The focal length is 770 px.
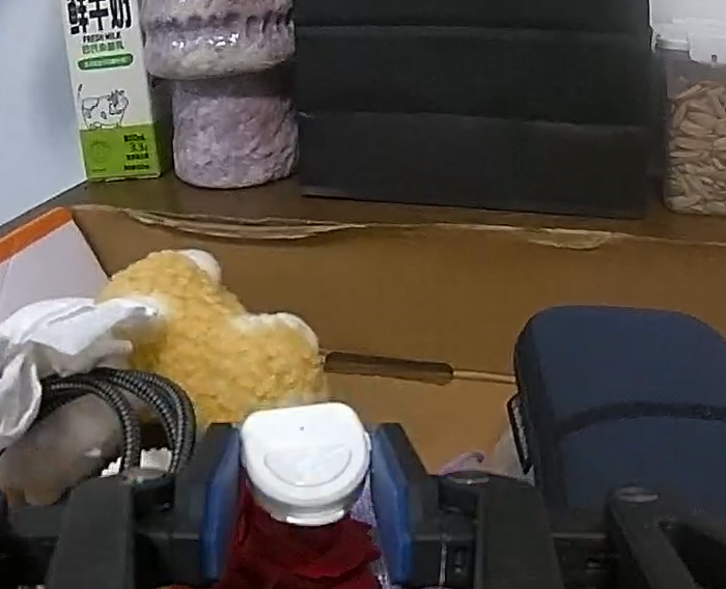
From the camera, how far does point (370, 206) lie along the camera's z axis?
557mm

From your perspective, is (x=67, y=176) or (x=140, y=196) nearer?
(x=140, y=196)

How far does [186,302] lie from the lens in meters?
0.280

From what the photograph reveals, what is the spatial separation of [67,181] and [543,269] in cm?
65.7

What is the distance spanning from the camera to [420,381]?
334 millimetres

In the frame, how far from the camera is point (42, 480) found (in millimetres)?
217

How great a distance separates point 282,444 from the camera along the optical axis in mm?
131

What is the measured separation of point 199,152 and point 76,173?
266 millimetres

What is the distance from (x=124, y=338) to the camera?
0.243 meters

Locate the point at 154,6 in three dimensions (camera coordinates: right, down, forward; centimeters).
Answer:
(-16.0, -22.2, 55.2)

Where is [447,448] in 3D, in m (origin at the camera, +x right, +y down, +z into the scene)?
(0.033, 0.059, 0.292)

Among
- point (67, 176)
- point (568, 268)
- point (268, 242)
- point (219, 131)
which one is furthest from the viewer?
point (67, 176)

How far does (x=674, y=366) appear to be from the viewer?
7.61 inches

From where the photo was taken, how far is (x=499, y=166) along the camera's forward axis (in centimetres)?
52.3

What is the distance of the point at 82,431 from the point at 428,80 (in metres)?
0.376

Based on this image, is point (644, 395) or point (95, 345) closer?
point (644, 395)

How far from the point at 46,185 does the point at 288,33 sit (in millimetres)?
402

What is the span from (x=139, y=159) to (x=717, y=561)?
2.080ft

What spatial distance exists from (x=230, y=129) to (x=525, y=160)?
232 millimetres

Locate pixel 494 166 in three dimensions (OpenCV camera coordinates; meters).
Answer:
(0.091, -0.088, 0.525)

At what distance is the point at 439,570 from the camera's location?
0.095 m

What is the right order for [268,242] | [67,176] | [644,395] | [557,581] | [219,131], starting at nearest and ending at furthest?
[557,581], [644,395], [268,242], [219,131], [67,176]
